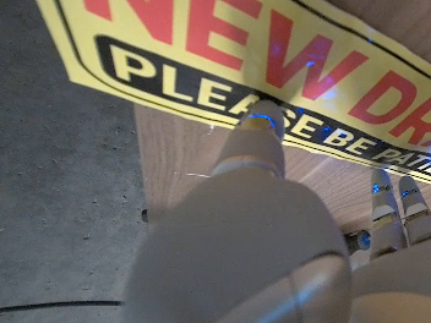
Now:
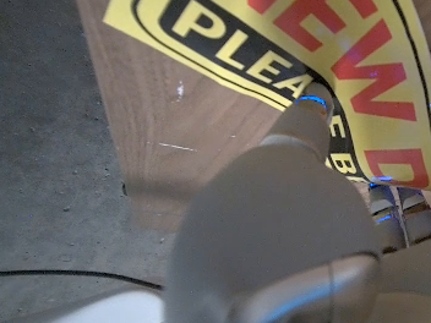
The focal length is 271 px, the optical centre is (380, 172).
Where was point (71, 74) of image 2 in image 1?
[91, 106]
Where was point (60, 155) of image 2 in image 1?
[81, 185]
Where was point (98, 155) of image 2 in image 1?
[116, 183]
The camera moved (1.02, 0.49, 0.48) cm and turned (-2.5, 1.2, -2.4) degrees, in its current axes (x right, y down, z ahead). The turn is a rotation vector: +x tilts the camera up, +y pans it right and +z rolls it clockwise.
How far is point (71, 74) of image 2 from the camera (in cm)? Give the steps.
Match in image 1: (91, 106)
Lens distortion: small, but non-square pixels can throw off triangulation
Estimated depth ≈ 57.4 cm
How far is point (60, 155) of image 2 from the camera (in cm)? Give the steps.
Match in image 1: (81, 185)
Lens distortion: small
Without the rotation = (81, 185) rotated by (2.5, -1.2, 2.4) degrees = (68, 160)
Disparity in x = 68 - 60 = 8 px, too small to triangulate
Estimated depth ≈ 54.0 cm
